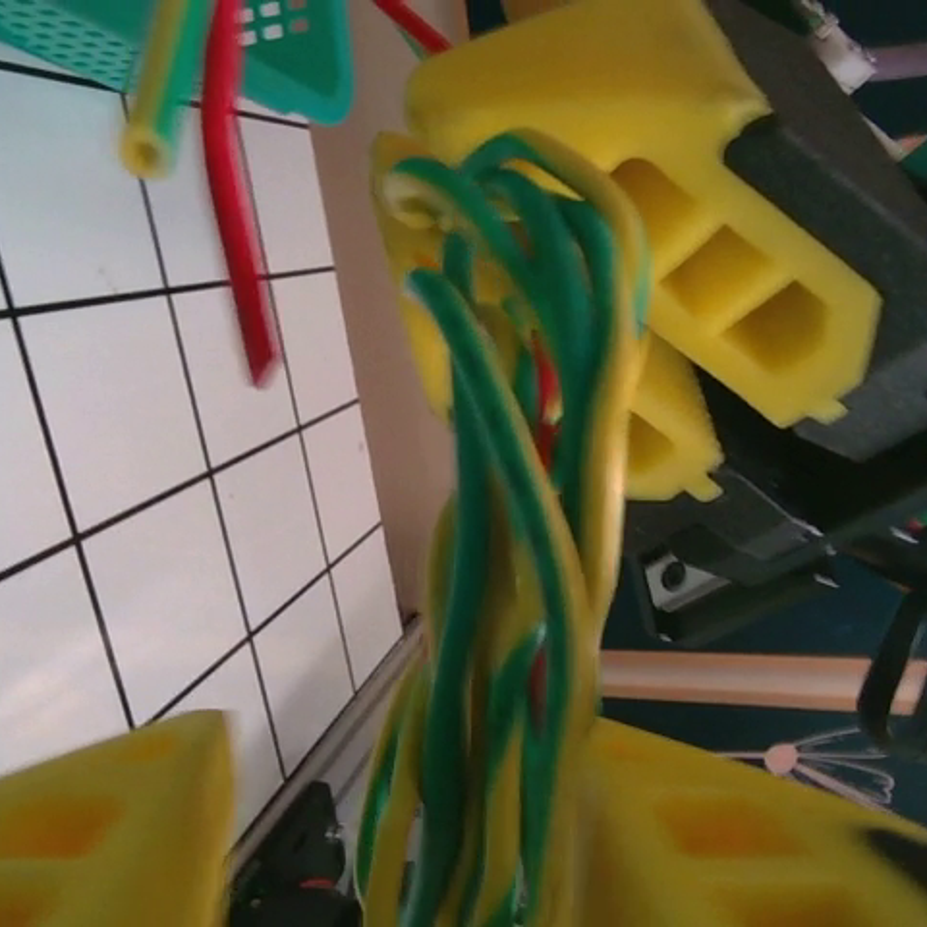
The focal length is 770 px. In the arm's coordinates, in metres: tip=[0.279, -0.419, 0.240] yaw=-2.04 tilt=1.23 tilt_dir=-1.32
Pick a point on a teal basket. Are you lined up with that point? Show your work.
Teal basket: at (296, 53)
Going straight down, the gripper lands at: (384, 746)
Error right in the image ≈ 0.180 m (measured in the arm's xy plane; from this camera angle, the point appears left of the landing spot)
Error up in the image ≈ 0.286 m
Image right, in the arm's axes = (cos(yaw), sin(yaw)) = (cos(-2.04), sin(-2.04)) = (-0.452, -0.892)
Image up, in the arm's axes = (-sin(yaw), cos(yaw)) = (0.892, -0.452)
Move = error right * image right + error up * image up = 0.180 * (-0.452, -0.892) + 0.286 * (0.892, -0.452) = (0.174, -0.290) m
New position = tip + move = (0.279, -0.419) + (0.174, -0.290) = (0.453, -0.709) m
Length of the move = sqrt(0.174^2 + (-0.290)^2) = 0.338 m
Lined up (within 0.02 m)? 0.338 >= 0.02, so no
